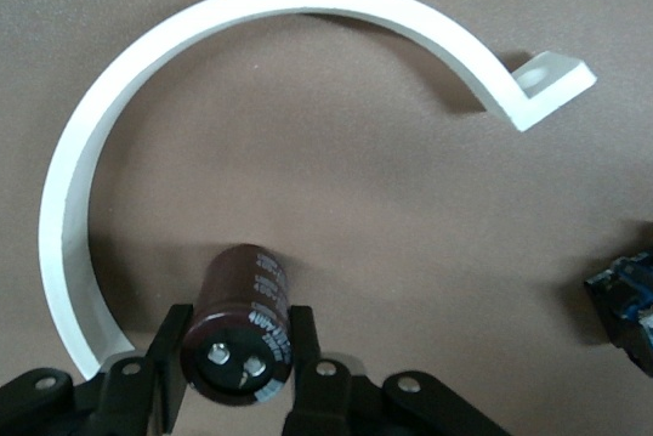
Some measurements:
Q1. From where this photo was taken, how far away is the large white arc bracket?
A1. Around 12.9 centimeters.

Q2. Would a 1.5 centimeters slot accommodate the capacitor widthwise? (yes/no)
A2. no

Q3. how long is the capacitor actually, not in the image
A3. About 4.9 centimeters, I think.

